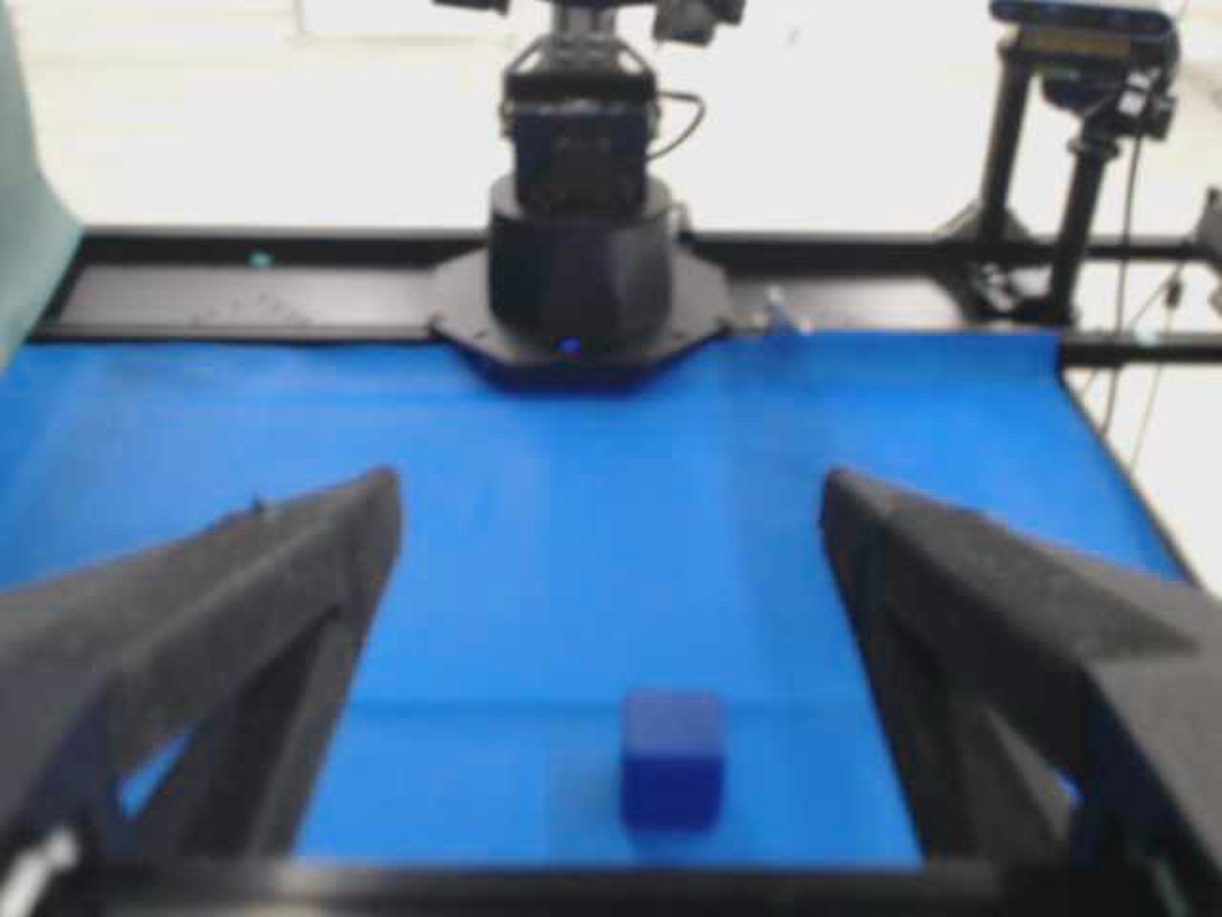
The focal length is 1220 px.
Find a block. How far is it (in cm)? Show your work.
Pixel: (674, 755)
Endpoints: (669, 831), (676, 692)
Size in pixels = √((676 − 669)² + (831 − 692)²) = 139 px
Real size ≈ 5.4 cm
Distance = focal length × real size / size in pixels = 1220 × 5.4 / 139 = 47.4 cm
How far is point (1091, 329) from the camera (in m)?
0.818
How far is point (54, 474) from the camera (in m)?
0.682
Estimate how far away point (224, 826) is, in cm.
12.5
